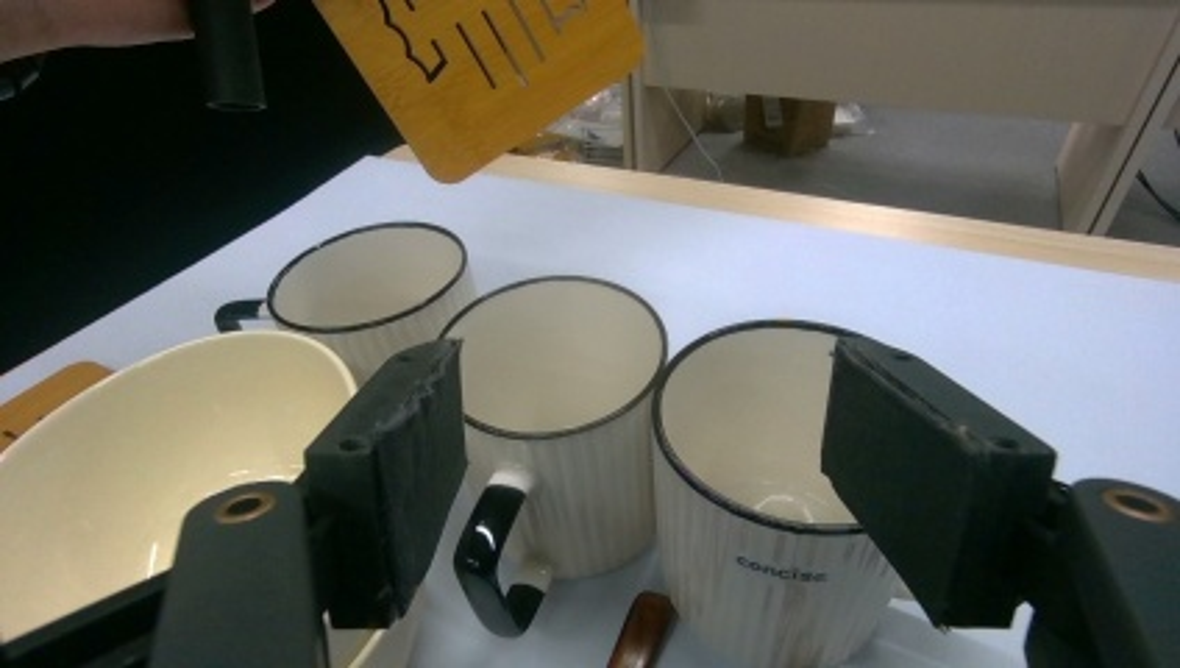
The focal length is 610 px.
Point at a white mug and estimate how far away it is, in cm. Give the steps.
Location: (563, 338)
Opposite edges: (552, 276), (566, 577)
Apparent span = √((566 - 552)² + (577 - 276)²) = 301 px
True span ≈ 12.1 cm
Depth = focal length × true span / apparent span = 610 × 12.1 / 301 = 24.5 cm
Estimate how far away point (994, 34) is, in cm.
131.5
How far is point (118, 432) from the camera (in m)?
0.205
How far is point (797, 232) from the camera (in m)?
0.441
